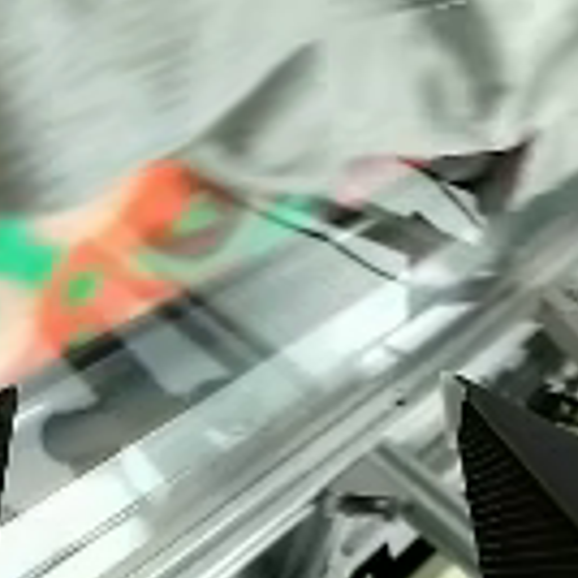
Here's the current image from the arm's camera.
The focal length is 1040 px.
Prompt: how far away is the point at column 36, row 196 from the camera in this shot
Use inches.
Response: It's about 10.3 in away.

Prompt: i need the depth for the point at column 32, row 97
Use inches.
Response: 9.6 in or so.

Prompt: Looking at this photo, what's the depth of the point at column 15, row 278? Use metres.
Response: Its depth is about 0.288 m.

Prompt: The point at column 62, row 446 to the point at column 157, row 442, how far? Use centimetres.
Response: My estimate is 4.9 cm.

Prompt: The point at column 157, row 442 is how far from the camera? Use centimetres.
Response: The point at column 157, row 442 sits about 38.4 cm away.

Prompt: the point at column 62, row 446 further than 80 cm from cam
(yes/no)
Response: no

